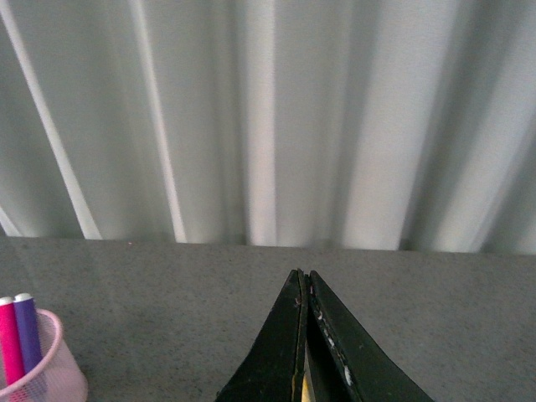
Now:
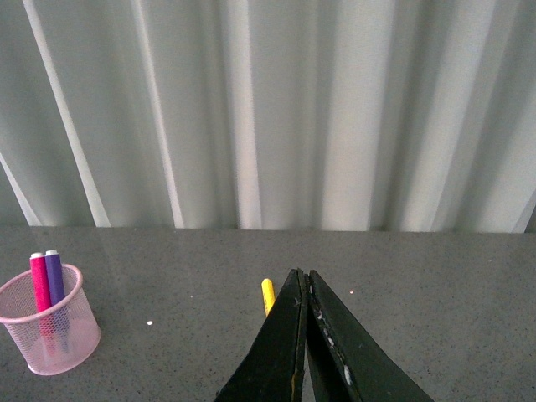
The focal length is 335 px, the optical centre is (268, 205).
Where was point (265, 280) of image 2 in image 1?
hidden
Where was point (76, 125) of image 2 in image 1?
[58, 124]
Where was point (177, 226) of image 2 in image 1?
[178, 240]
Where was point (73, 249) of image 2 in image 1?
[57, 269]
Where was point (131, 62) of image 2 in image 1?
[124, 48]
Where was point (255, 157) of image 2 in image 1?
[272, 167]
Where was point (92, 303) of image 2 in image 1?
[78, 344]
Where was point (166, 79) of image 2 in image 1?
[167, 72]
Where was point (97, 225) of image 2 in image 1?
[86, 237]
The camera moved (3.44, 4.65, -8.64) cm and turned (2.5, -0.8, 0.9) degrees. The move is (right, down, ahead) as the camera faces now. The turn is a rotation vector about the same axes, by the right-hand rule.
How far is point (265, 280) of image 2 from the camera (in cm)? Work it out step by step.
Same point in image 1: hidden, so can't triangulate
Estimated depth ~ 50.0 cm
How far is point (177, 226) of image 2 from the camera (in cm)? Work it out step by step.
Same point in image 1: (178, 240)
Lens distortion: small
Without the rotation = (178, 240) rotated by (-2.5, 0.8, -0.9) degrees = (183, 256)
Parallax in y = 256 - 226 = 30 px
Pixels from centre = 256 - 205 = 51 px
Depth = (focal length * move down - pixels from centre * move ahead) / parallax = (335 * 4.65 - 51 * (-8.64)) / 30 = (1557.75 - (-440.64)) / 30 = 1998.39 / 30 = 66.6 cm
